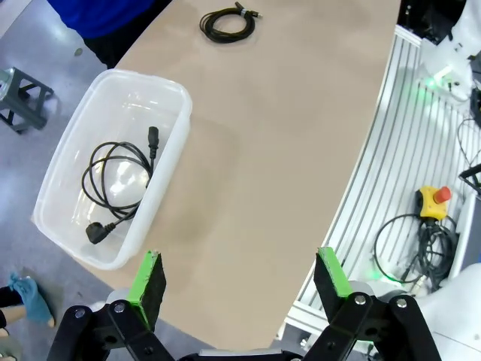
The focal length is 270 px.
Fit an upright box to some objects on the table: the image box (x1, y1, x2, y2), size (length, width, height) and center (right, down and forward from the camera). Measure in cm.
1. clear plastic bin: [34, 70, 192, 270], [33.2, 22.0, 11.2], [-23.0, -2.4, 46.8] cm

